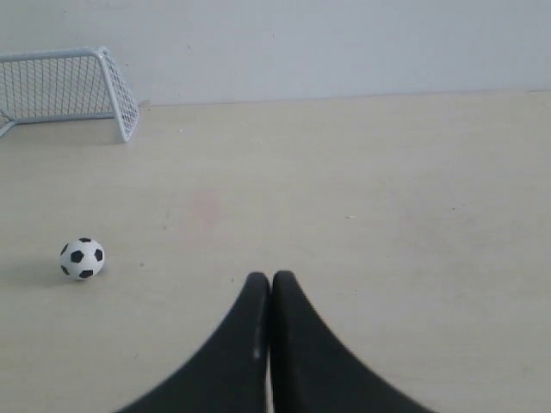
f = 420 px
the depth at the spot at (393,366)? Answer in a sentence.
Relative to the camera, the spot at (393,366) sits at a depth of 29.2 centimetres.

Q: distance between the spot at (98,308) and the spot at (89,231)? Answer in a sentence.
The actual distance between the spot at (98,308) and the spot at (89,231) is close to 10.7 centimetres.

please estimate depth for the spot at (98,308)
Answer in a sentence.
The camera depth at the spot at (98,308) is 34.7 centimetres.

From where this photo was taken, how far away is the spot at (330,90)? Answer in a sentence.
The spot at (330,90) is at a depth of 65.9 centimetres.

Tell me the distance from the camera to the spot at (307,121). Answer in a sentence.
The spot at (307,121) lies at roughly 60.9 centimetres from the camera.

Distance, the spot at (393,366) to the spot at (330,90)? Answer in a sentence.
The distance separating the spot at (393,366) and the spot at (330,90) is roughly 45.8 centimetres.

